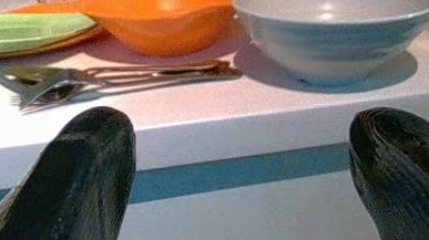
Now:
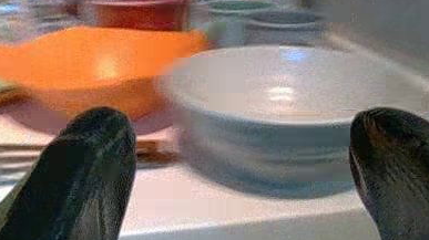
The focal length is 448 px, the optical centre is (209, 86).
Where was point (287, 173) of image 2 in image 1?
[339, 70]
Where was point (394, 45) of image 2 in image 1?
out of view
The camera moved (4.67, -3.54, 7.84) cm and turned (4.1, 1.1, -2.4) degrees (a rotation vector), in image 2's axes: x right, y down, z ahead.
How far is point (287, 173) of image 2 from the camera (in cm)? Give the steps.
Match in image 1: (339, 70)
Lens distortion: small
With the camera's turn undone = (339, 70) rotated by (-4.1, -1.1, 2.4) degrees = (330, 107)
Disparity in y = 107 - 173 = -66 px
Pixels from centre = 107 - 86 = 21 px
Depth = (focal length · move down - pixels from centre · move ahead) / disparity = (448 · (-3.54) - 21 · 7.84) / (-66) = (-1585.92 - 164.64) / (-66) = -1750.56 / (-66) = 26.5 cm
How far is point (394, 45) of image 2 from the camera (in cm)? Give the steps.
Match in image 1: out of view, so can't triangulate
Depth by eye ≈ 43.5 cm
